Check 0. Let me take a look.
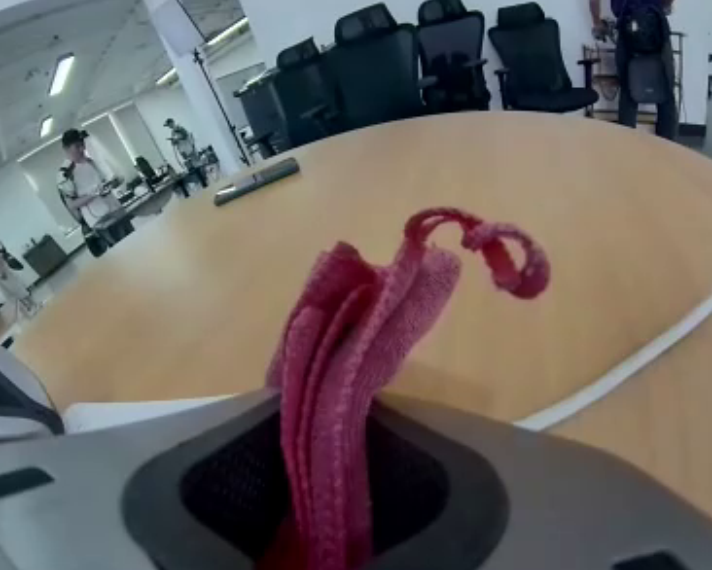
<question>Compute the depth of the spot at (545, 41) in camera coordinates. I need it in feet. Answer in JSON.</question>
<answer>{"estimate_ft": 5}</answer>
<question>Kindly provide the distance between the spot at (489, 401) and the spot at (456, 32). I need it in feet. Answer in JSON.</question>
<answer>{"estimate_ft": 7}</answer>
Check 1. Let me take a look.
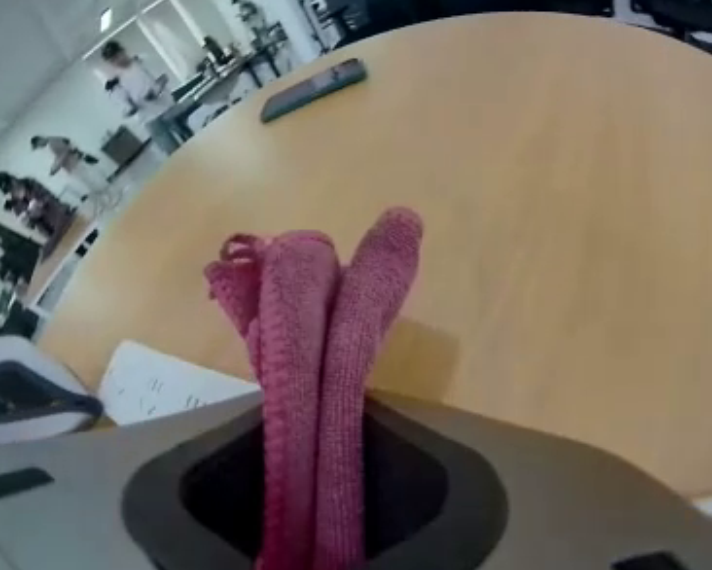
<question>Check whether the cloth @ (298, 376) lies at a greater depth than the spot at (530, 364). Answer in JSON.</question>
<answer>{"estimate": false}</answer>
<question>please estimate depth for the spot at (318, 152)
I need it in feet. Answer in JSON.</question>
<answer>{"estimate_ft": 1}</answer>
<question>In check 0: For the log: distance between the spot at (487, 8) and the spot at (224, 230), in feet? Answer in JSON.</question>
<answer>{"estimate_ft": 8}</answer>
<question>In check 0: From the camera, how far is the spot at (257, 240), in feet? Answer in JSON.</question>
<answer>{"estimate_ft": 1}</answer>
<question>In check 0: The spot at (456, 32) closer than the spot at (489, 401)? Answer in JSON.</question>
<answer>{"estimate": false}</answer>
